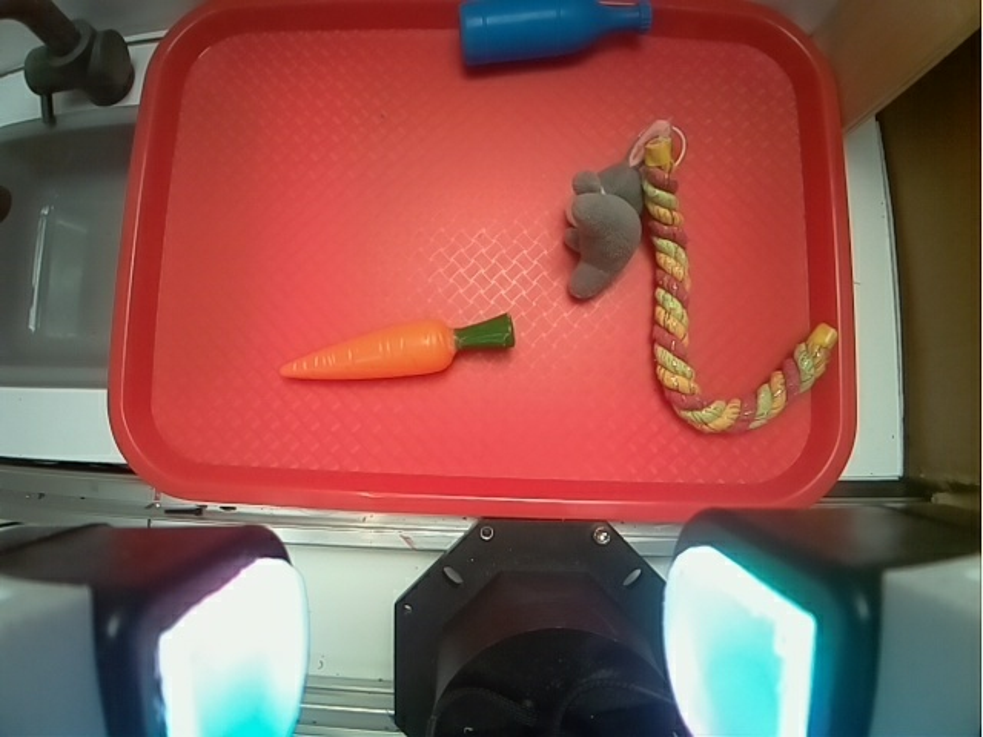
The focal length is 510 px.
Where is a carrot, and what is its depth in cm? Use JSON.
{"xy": [395, 350], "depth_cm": 26.7}
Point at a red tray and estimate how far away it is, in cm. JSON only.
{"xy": [307, 186], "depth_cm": 29.4}
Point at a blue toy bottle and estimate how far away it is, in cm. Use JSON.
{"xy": [547, 28], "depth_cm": 26.9}
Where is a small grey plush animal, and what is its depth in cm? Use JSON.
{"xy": [602, 232], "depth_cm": 24.3}
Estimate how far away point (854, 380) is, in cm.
26.9
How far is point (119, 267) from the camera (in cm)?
27.7
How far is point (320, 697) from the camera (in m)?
0.277
